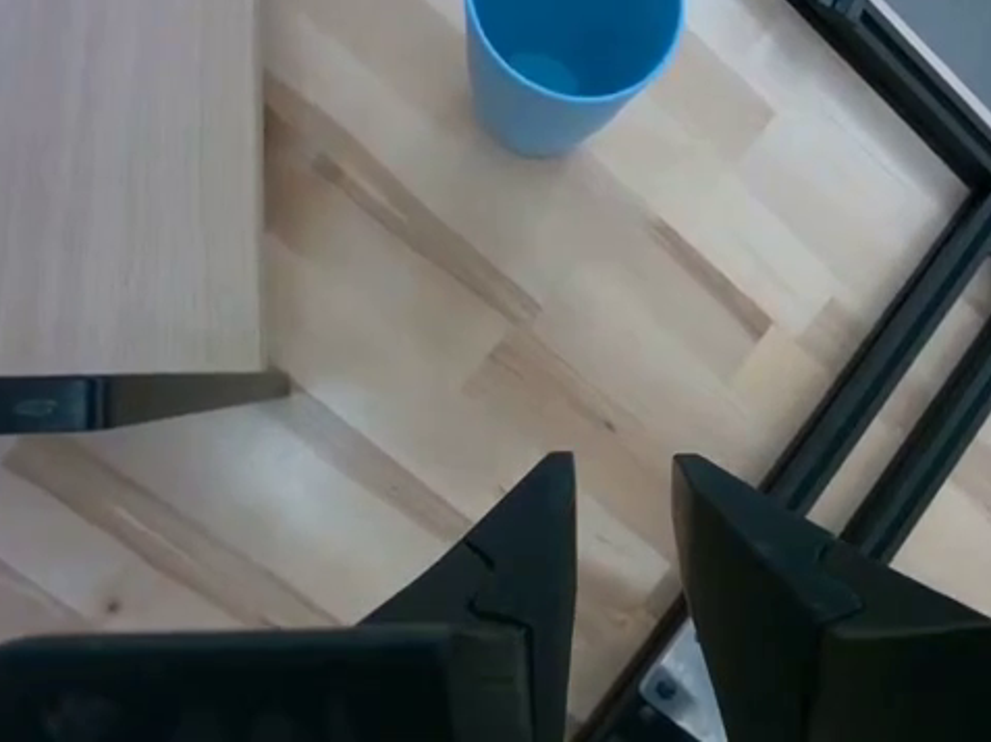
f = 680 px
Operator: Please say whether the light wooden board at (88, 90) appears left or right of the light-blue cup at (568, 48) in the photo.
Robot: left
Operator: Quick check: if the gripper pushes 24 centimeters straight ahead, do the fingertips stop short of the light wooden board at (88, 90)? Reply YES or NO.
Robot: NO
